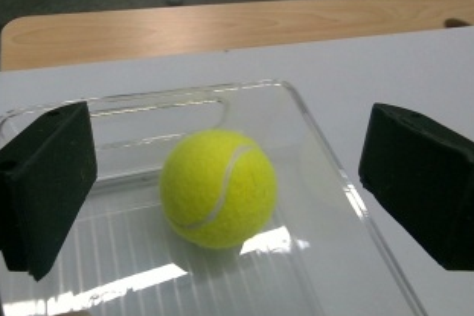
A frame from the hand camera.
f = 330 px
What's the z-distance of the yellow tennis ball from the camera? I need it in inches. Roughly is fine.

About 7 in.

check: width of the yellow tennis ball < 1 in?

No.

